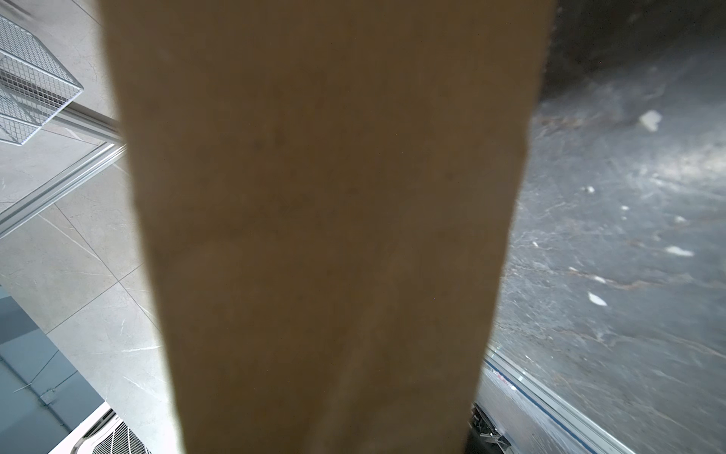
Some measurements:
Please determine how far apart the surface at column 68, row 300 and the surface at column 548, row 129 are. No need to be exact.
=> 1112 millimetres
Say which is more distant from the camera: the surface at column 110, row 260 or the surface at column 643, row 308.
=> The surface at column 110, row 260
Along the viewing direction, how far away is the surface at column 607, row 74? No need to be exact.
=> 78 millimetres
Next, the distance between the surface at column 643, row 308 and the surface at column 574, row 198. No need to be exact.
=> 55 millimetres
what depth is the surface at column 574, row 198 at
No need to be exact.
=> 111 millimetres
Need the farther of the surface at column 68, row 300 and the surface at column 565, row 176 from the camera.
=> The surface at column 68, row 300
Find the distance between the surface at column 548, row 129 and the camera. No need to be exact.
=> 103 millimetres
